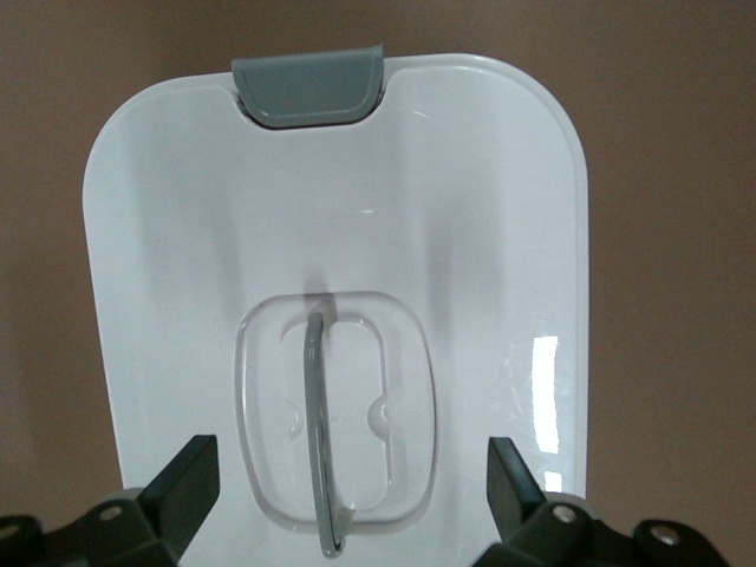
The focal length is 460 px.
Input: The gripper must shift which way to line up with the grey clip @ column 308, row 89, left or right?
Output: Left
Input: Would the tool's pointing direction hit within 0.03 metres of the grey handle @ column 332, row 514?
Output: No
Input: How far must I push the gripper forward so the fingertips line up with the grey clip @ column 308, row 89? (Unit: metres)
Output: 0.040 metres
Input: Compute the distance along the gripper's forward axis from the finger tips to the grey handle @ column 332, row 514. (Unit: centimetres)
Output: 4.2 centimetres
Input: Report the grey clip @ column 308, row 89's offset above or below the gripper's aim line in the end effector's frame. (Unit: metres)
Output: Up: 0.143 metres
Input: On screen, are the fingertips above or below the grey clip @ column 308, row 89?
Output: Below
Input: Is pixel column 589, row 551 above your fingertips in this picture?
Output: No
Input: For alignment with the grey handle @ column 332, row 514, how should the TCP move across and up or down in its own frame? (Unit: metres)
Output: Left: 0.012 metres, down: 0.046 metres
